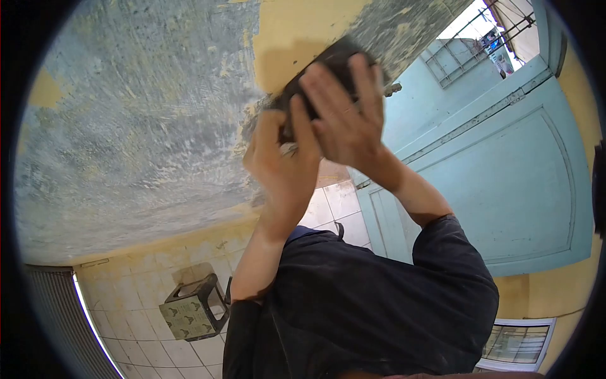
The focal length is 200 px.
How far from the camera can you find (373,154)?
0.872ft

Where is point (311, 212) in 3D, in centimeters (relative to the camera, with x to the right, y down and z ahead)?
(0.4, 18.5, 160.2)

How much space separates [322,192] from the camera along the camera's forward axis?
164.9 cm

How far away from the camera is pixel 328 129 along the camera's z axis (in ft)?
0.70

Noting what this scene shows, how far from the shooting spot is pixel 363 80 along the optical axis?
17.6cm

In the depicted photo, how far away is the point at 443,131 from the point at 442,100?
0.22m

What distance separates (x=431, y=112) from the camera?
99.9 cm

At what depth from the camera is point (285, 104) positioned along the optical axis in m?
0.20

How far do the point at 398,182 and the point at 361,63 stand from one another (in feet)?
0.68

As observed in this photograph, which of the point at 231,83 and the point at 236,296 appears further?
the point at 236,296

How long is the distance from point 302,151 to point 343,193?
5.091 feet

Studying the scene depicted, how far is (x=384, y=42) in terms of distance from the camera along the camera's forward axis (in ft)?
0.48

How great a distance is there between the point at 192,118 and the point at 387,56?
0.23m

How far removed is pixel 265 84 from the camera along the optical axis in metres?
0.17

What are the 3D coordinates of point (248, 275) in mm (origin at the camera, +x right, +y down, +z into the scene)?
(-102, 141, 285)

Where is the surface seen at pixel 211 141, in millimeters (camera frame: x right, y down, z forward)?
(-134, -65, 233)

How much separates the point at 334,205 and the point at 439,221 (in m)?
1.35

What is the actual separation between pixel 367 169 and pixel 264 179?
15.9cm

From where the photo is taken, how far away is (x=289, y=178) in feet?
0.66
